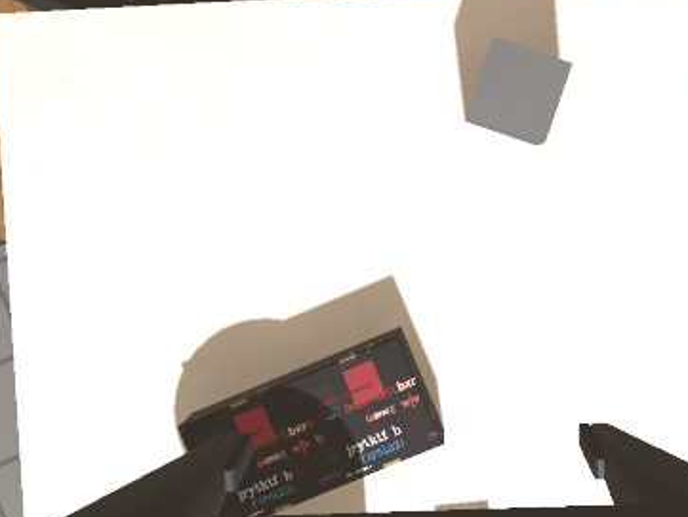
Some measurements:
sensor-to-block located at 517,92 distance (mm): 297
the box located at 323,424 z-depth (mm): 338
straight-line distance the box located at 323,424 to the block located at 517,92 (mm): 164
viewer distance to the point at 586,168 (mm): 329
